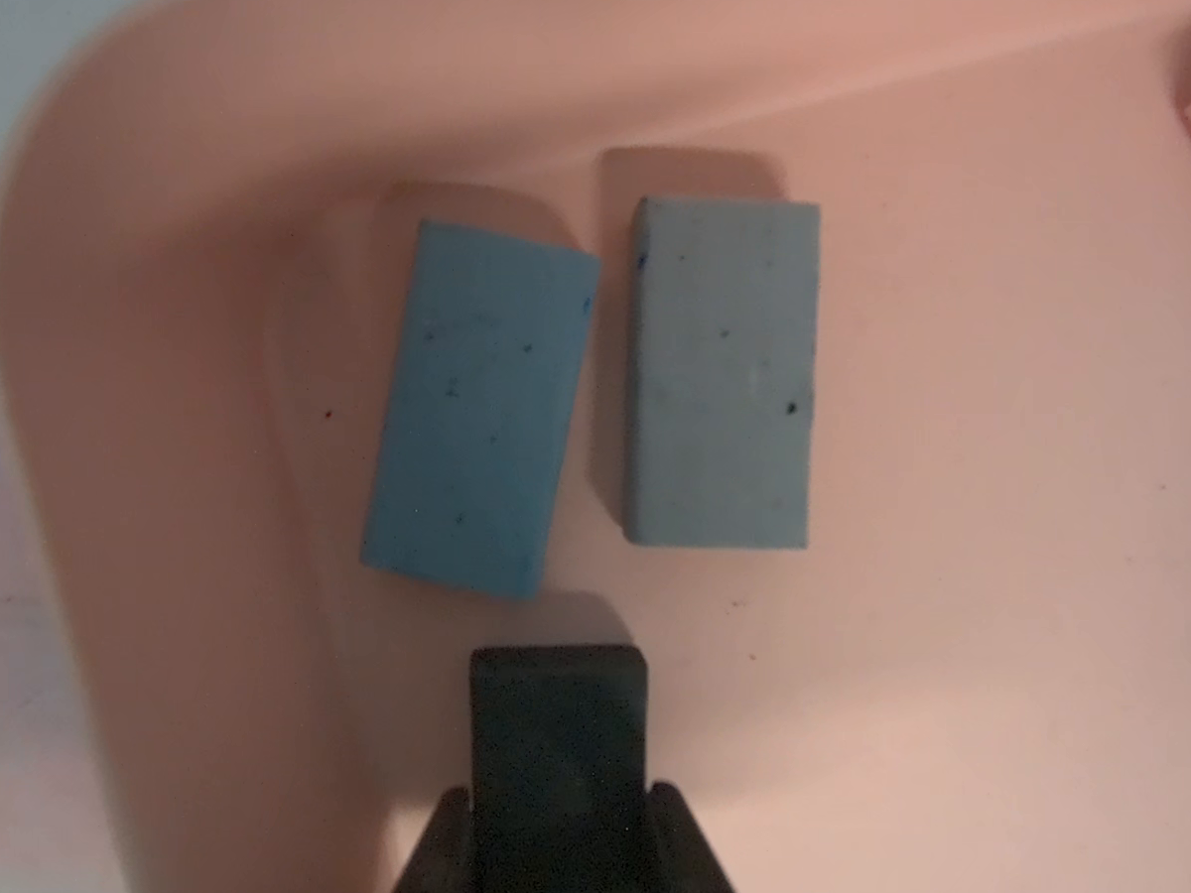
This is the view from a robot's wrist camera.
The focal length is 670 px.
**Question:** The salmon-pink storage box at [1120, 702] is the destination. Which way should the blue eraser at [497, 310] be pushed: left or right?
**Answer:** right

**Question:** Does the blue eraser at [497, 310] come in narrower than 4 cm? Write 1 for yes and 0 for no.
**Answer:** 1

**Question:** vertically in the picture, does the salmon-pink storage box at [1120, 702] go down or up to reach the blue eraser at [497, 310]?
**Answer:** up

